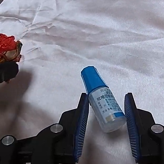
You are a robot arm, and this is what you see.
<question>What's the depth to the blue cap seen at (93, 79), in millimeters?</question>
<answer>Maybe 130 mm.</answer>
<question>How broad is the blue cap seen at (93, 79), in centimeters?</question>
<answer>1.5 cm</answer>
